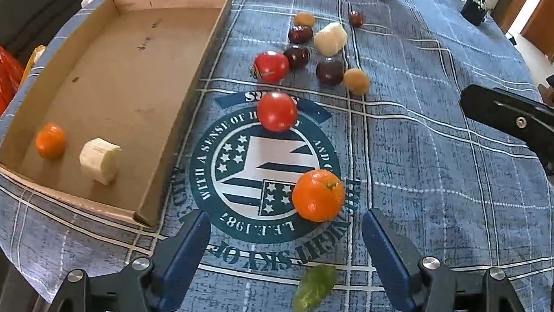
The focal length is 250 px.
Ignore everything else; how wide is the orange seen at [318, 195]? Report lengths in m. 0.035
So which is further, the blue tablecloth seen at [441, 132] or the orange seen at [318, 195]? blue tablecloth
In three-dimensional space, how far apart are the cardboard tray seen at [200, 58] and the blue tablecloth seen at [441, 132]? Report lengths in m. 0.250
